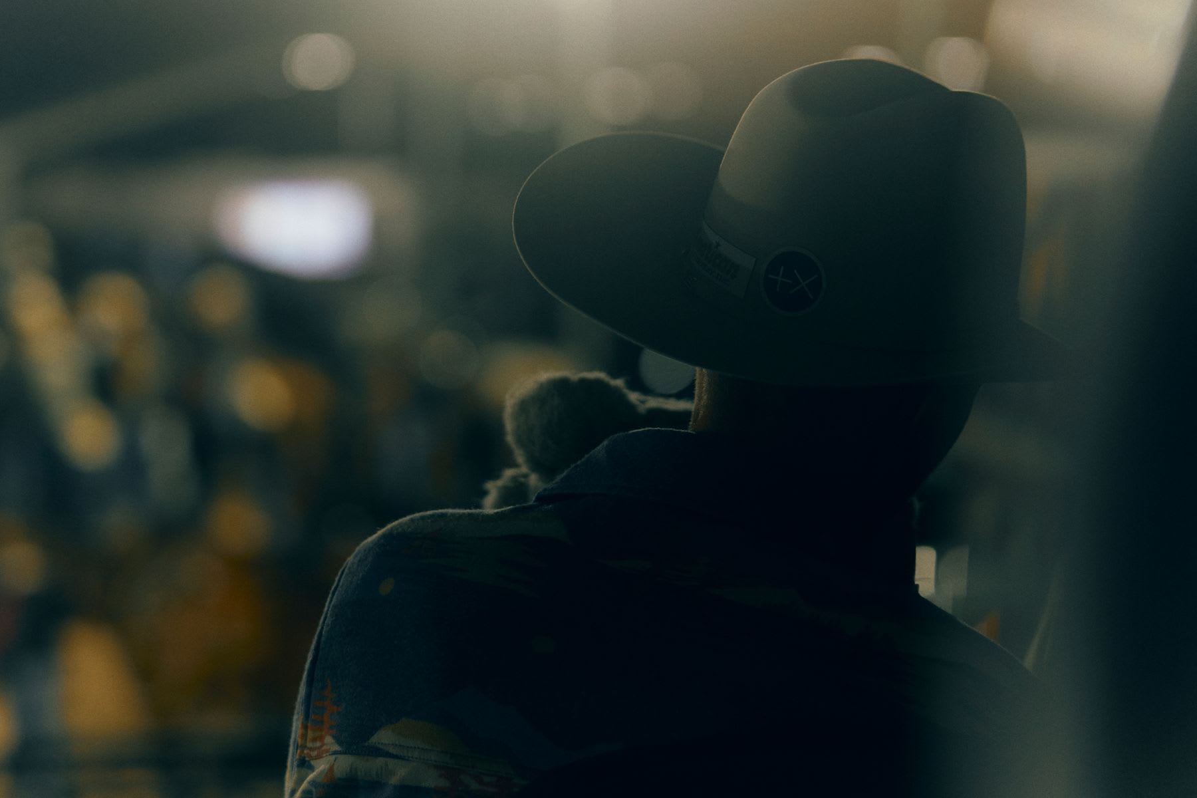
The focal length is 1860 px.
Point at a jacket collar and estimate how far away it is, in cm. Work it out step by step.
Position in the image: (752, 494)
Edges: (583, 458), (910, 534)
Size in pixels = √((910 − 583)² + (534 − 458)²) = 336 px
Physical size ≈ 19.3 cm
Depth = focal length × physical size ÷ size in pixels = 1860 × 19.3 ÷ 336 = 106.8 cm
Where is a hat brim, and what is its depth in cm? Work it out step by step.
Position in the image: (646, 300)
Edges: (517, 200), (1049, 377)
Size in pixels = √((1049 − 517)² + (377 − 200)²) = 561 px
Physical size ≈ 36.0 cm
Depth = focal length × physical size ÷ size in pixels = 1860 × 36.0 ÷ 561 = 119.4 cm
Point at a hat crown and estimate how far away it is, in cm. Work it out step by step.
Position in the image: (879, 202)
Edges: (735, 131), (1017, 274)
Size in pixels = √((1017 − 735)² + (274 − 131)²) = 316 px
Physical size ≈ 19.3 cm
Depth = focal length × physical size ÷ size in pixels = 1860 × 19.3 ÷ 316 = 113.6 cm
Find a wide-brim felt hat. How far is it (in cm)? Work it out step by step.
Position in the image: (804, 237)
Edges: (517, 232), (1020, 237)
Size in pixels = √((1020 − 517)² + (237 − 232)²) = 503 px
Physical size ≈ 30.8 cm
Depth = focal length × physical size ÷ size in pixels = 1860 × 30.8 ÷ 503 = 113.9 cm
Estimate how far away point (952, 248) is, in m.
1.143
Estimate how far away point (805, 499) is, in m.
1.072
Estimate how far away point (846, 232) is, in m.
1.116
